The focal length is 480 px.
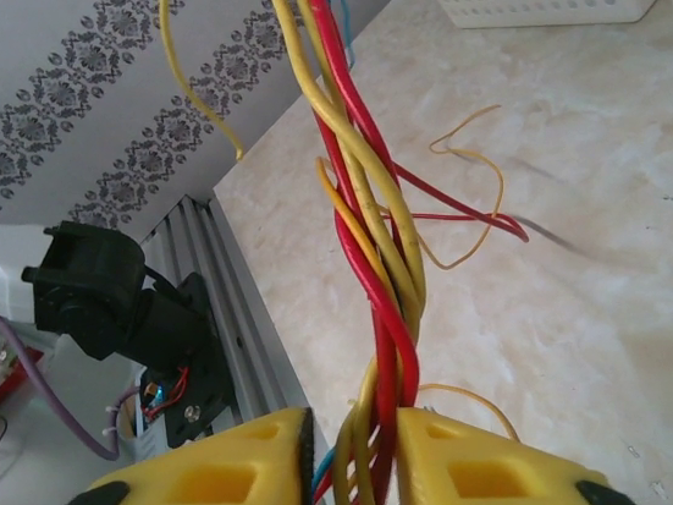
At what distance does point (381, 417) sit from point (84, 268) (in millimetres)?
333

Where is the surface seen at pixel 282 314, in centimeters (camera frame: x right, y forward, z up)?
(-4.4, 40.2, -5.2)

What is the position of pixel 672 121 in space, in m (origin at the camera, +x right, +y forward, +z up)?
(0.191, 0.264, 0.074)

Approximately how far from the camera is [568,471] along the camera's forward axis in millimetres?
65

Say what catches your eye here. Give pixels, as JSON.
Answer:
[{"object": "cables", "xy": [381, 257]}]

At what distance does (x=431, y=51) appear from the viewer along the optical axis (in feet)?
1.588

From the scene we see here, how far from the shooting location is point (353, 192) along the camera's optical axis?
0.101 m

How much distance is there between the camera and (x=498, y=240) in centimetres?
29.9

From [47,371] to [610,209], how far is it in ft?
2.413

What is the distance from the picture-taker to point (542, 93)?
34.6cm

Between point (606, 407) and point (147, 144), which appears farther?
point (147, 144)

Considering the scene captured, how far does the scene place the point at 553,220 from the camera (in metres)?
0.280

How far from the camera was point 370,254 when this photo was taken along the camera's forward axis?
0.099 metres

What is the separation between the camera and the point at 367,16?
27.26 inches

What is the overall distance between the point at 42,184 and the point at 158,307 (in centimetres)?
35.5

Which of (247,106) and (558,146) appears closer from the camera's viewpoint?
(558,146)

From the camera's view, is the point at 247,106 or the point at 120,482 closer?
the point at 120,482

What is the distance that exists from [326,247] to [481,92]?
0.183 meters
